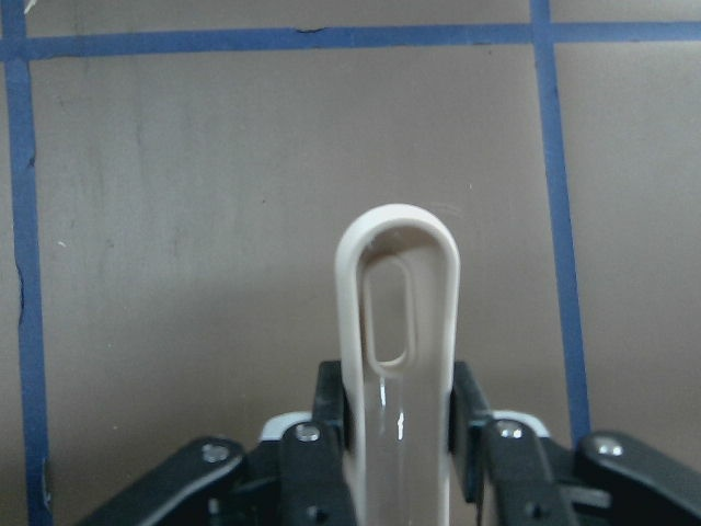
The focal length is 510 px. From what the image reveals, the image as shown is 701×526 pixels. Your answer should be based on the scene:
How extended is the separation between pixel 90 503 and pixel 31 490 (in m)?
0.03

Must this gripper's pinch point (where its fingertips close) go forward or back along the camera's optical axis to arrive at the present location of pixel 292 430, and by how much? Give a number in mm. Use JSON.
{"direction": "back", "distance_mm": 49}

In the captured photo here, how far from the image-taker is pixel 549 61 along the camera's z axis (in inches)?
9.57

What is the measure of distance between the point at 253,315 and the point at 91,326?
0.07m

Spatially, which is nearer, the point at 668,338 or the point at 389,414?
the point at 389,414

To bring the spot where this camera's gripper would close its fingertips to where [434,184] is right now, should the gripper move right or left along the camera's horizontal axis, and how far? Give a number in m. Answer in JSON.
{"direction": "right", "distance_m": 0.023}

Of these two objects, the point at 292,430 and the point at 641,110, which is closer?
the point at 292,430

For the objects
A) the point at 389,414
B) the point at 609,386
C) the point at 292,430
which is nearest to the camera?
the point at 292,430

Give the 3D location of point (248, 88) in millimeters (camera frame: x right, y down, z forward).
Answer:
(-50, -78, 229)

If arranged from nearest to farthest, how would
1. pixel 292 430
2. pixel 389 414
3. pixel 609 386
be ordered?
pixel 292 430 < pixel 389 414 < pixel 609 386

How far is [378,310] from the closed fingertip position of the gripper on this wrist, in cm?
7.2

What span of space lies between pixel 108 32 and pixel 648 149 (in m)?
0.26

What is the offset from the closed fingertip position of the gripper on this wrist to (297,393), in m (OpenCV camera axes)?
(-0.039, 0.019, 0.065)

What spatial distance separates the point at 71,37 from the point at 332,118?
0.391ft

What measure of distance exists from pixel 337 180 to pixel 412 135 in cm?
4.0

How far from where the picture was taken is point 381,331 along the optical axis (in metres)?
0.23

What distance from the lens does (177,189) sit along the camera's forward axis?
224 mm

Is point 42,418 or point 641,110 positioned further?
point 641,110

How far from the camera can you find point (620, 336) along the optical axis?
0.785 ft

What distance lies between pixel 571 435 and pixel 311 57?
210 millimetres

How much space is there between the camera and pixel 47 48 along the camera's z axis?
0.22 meters

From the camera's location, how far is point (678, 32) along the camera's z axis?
250 millimetres

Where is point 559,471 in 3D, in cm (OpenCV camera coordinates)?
(3.4, 3.6, 8.7)

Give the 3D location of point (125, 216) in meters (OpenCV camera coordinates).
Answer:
(-0.101, -0.020, 0.221)

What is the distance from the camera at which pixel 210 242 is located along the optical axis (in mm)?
224

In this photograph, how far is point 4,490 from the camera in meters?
0.21

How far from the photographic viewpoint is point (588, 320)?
238 mm
